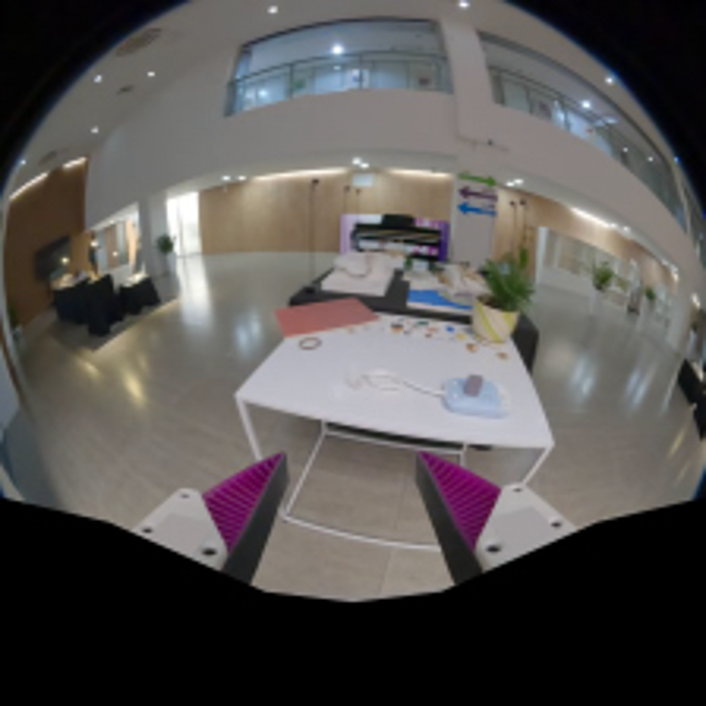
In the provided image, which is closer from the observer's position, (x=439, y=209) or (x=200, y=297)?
(x=200, y=297)

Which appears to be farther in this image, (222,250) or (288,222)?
(222,250)

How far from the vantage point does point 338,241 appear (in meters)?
5.860

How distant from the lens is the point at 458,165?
2.941 metres

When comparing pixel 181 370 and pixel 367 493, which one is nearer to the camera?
pixel 367 493

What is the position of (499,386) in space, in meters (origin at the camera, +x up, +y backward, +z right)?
(-0.093, -0.668, 0.396)

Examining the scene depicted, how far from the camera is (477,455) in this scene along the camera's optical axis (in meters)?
1.440

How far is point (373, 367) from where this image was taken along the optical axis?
2.528ft

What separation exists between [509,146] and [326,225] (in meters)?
4.261

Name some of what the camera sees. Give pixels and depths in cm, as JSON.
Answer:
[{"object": "small charger", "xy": [474, 382], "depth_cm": 60.6}, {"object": "white table", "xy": [373, 392], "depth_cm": 67.6}]

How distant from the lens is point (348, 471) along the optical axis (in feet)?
4.444

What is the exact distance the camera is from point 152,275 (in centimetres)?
485.2

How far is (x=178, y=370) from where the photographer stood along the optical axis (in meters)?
2.060

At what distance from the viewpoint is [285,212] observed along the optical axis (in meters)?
5.718

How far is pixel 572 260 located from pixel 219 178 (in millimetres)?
7933

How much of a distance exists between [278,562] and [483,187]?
436.6 cm

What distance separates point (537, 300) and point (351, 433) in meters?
4.195

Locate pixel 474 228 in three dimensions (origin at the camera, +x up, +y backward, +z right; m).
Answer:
(1.737, -3.337, 1.706)
